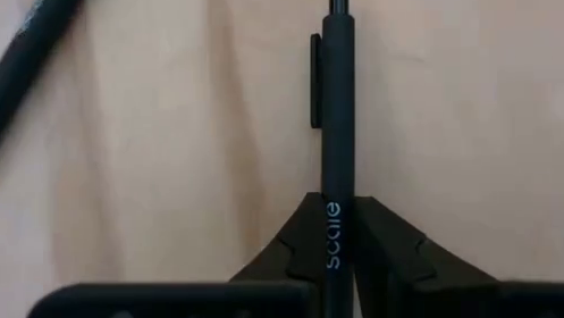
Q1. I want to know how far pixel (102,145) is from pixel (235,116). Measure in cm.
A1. Straight line: 4.5 centimeters.

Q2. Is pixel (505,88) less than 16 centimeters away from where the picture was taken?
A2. yes

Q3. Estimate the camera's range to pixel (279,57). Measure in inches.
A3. Roughly 4.7 inches from the viewpoint.

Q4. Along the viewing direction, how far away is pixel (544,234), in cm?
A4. Somewhere near 10.8 centimeters.

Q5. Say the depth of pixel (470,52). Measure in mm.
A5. The depth is 114 millimeters.

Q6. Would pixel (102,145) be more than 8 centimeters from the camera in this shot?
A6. yes

